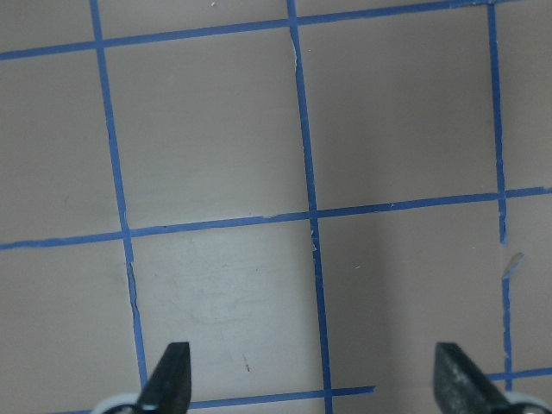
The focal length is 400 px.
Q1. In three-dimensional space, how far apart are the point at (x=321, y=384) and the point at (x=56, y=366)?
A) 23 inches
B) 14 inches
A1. B

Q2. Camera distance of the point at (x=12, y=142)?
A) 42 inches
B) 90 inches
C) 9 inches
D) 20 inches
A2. D

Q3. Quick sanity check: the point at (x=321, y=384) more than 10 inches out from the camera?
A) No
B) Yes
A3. B

